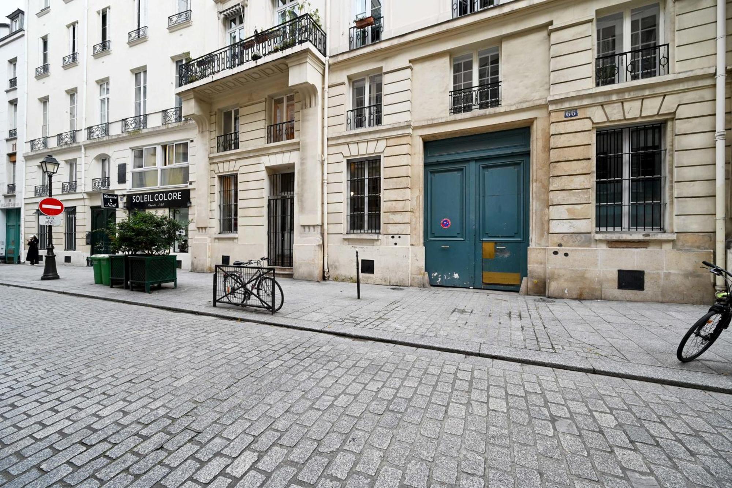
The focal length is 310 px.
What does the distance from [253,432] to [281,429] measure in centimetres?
21

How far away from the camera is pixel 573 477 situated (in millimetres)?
1995

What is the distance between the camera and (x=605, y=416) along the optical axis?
270 centimetres

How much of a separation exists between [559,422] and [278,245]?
1089cm

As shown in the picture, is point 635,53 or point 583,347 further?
point 635,53

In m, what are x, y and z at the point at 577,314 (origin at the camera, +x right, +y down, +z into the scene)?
(4.16, 1.38, 6.11)

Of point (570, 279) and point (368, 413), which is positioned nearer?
point (368, 413)

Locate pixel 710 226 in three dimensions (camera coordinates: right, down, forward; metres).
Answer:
(7.48, -0.37, 6.76)

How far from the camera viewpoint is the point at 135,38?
51.4 feet

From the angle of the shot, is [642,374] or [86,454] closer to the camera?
[86,454]

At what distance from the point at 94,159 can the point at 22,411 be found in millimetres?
19465

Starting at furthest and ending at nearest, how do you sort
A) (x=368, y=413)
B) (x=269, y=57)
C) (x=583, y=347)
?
(x=269, y=57)
(x=583, y=347)
(x=368, y=413)

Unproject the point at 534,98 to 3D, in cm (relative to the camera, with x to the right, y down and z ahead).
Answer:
(451, -391, 836)

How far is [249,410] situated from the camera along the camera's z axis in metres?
2.75

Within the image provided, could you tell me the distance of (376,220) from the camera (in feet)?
33.8

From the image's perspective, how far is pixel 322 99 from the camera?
11062 millimetres

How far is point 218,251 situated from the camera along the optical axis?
13.1 m

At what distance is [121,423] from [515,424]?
3241 millimetres

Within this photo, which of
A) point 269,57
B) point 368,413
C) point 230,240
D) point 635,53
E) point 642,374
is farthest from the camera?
point 230,240

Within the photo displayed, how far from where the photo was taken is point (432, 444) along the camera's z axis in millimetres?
2303

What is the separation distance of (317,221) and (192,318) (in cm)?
551

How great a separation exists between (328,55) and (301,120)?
8.17 feet

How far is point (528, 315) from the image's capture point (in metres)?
6.07
